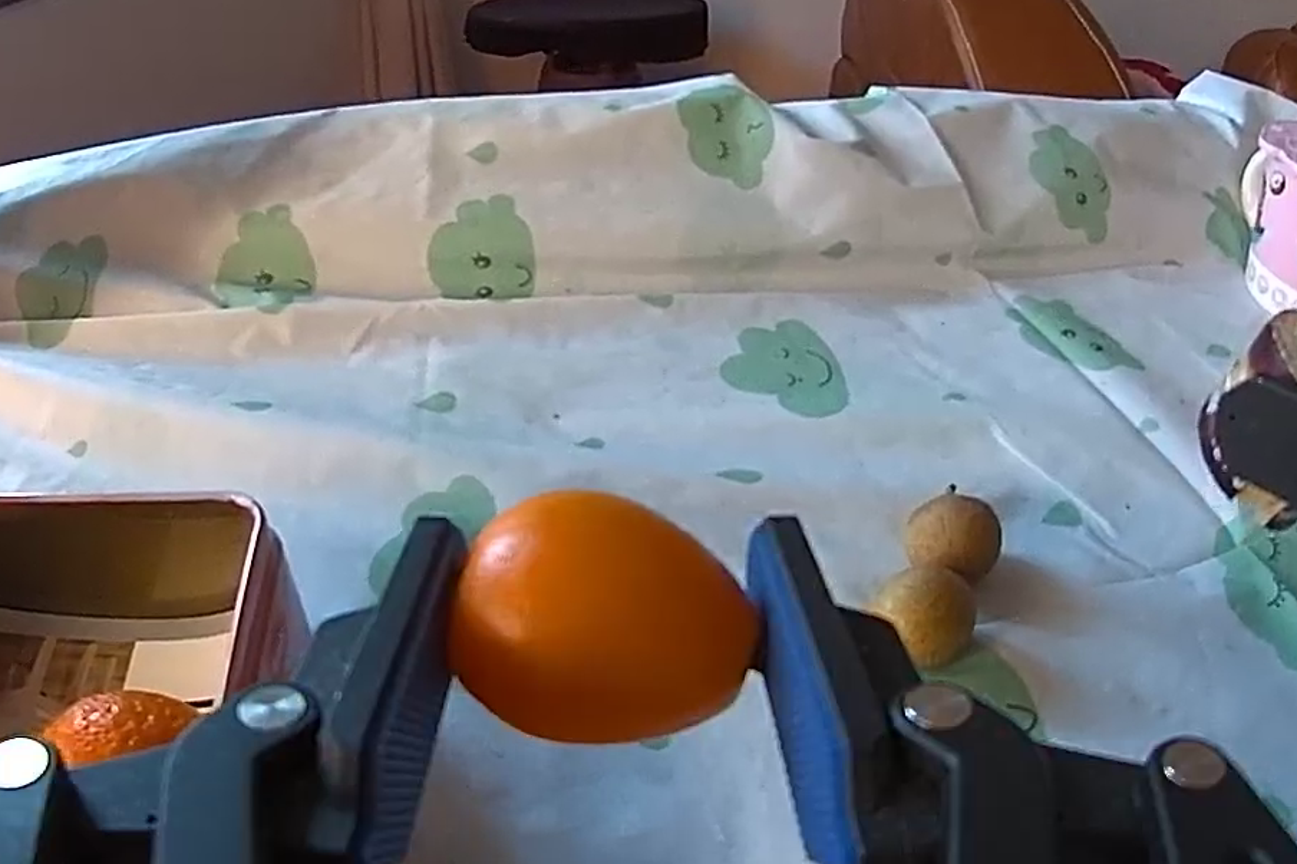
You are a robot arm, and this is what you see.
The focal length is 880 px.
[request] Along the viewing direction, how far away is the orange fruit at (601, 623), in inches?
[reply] Depth: 3.9 in.
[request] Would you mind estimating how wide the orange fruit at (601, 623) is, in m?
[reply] It measures about 0.037 m.
